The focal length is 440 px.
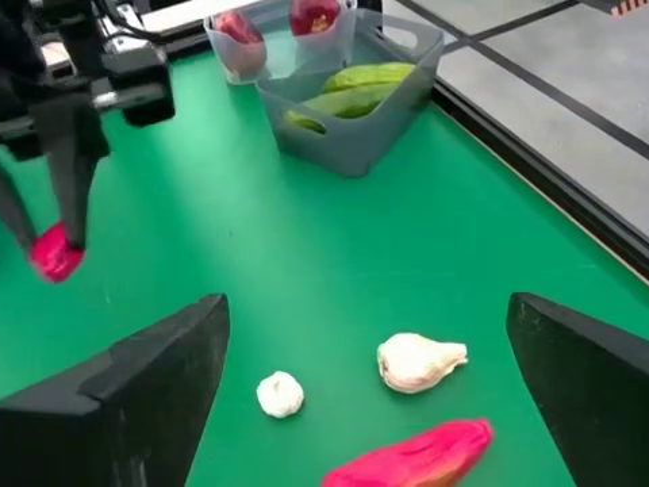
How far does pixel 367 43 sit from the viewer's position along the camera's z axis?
59.0 centimetres

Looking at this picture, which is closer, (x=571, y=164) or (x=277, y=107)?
(x=277, y=107)

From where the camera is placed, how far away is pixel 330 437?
31.6 cm

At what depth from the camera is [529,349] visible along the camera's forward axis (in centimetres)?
9.8

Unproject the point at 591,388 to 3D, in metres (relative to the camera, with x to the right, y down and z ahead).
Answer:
(0.048, 0.026, 0.079)

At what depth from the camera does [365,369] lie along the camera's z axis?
346 millimetres

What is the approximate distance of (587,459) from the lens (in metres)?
0.081

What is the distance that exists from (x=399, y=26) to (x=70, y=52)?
0.455 m

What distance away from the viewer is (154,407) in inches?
2.73

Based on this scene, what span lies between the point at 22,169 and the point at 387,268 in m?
0.457

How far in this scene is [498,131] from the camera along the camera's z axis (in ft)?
1.586

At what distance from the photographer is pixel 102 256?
436 mm

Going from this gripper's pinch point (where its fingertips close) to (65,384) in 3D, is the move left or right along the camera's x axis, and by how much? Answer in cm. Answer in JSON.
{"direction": "left", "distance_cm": 4.7}

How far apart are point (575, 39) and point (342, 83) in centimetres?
222.6

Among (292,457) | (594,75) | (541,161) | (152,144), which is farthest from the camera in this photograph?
(594,75)

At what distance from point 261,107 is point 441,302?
1.141 ft

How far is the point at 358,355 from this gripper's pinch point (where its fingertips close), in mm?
255

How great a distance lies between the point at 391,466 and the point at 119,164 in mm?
443

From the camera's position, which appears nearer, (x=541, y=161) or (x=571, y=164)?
(x=541, y=161)

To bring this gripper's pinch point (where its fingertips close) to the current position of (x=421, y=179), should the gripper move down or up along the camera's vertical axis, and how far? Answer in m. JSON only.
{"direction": "up", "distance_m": 0.087}

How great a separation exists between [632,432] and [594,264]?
371mm

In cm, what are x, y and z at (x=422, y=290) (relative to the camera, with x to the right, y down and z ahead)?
(8.6, 4.1, 38.6)

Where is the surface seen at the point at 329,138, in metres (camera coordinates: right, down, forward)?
(0.005, -0.105, 0.442)

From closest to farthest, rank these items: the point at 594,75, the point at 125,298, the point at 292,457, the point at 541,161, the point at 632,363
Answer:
the point at 632,363 → the point at 292,457 → the point at 125,298 → the point at 541,161 → the point at 594,75

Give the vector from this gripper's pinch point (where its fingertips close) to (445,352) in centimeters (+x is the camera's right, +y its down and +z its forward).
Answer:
(7.9, 6.2, 21.6)

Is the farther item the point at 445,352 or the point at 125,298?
the point at 125,298

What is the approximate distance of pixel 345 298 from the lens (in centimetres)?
38.7
